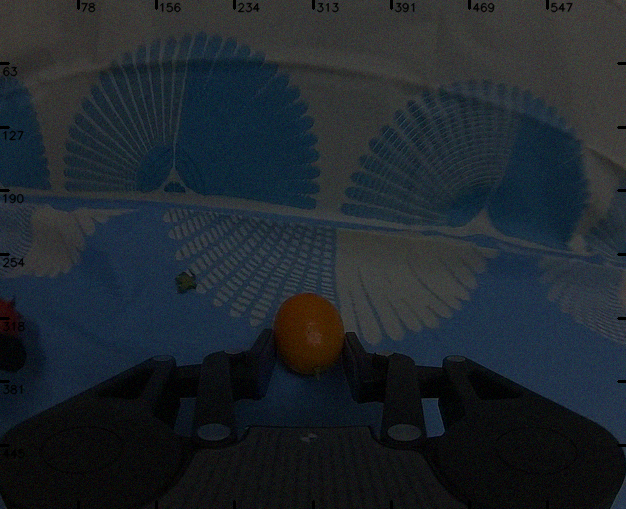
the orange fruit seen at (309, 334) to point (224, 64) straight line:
232 mm
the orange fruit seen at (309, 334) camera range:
129 mm
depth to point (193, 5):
209 mm
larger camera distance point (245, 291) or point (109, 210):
point (109, 210)
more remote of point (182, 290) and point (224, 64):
point (224, 64)
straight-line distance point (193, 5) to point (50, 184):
244 mm
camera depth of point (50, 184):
271 mm
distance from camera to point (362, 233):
253 mm
